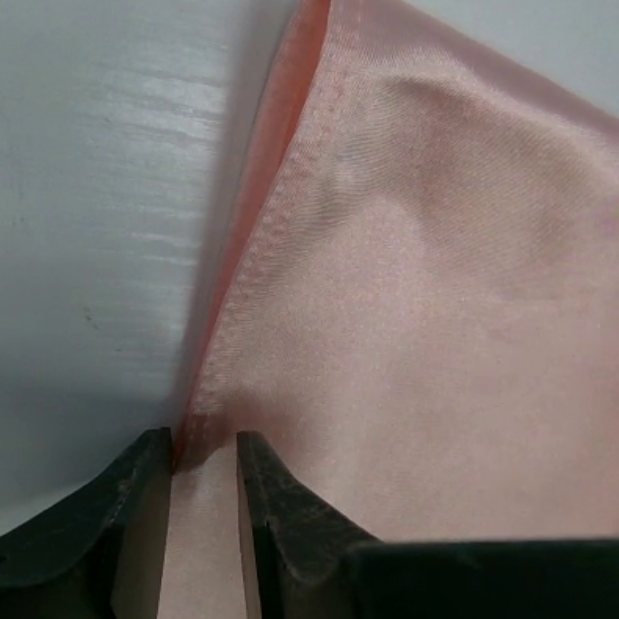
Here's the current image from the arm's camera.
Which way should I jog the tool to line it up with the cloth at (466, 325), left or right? I'm going with right.
